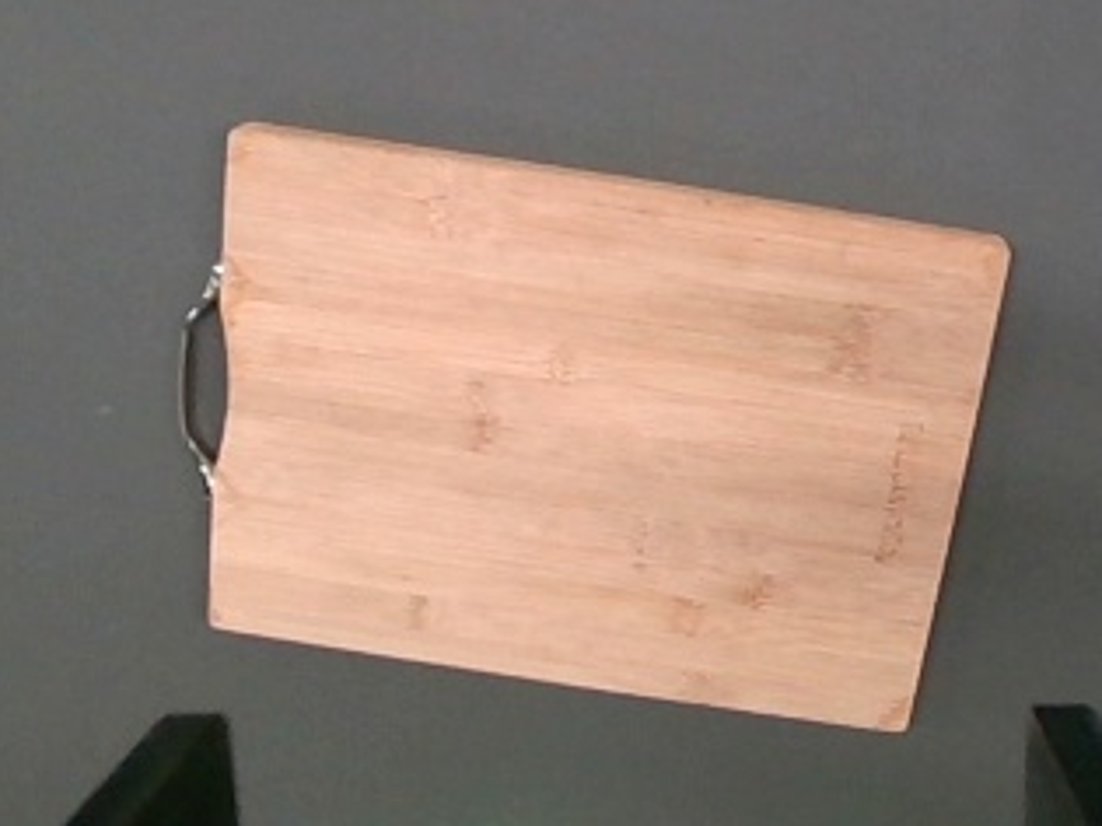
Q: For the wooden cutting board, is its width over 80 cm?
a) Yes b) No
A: b) No
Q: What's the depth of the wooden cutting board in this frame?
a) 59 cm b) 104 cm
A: a) 59 cm
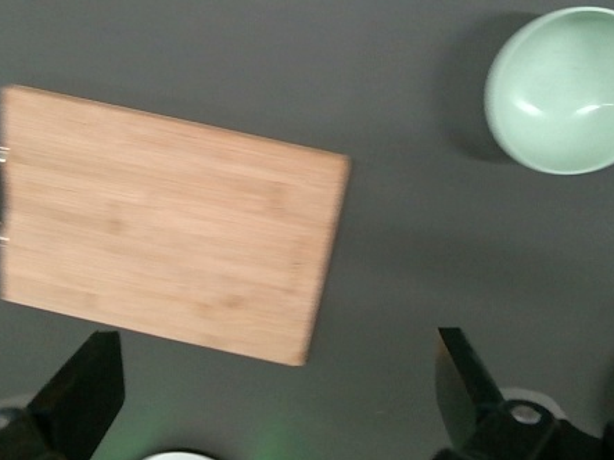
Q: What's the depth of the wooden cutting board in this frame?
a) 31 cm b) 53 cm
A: b) 53 cm
